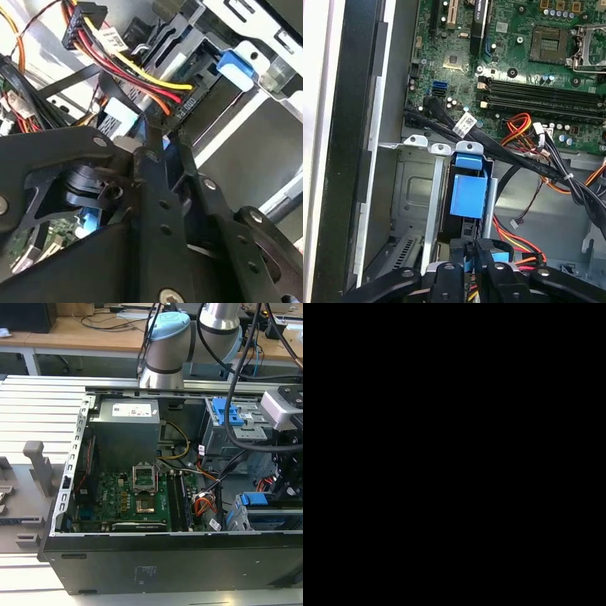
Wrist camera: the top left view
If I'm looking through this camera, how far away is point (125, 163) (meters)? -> 0.114 m
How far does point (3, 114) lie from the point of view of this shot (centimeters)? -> 24.3 cm
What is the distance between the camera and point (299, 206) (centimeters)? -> 16.2 cm
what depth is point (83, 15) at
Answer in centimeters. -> 14.8 cm
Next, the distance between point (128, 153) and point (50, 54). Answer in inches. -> 8.1 in
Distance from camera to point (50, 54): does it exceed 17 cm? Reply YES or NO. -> YES
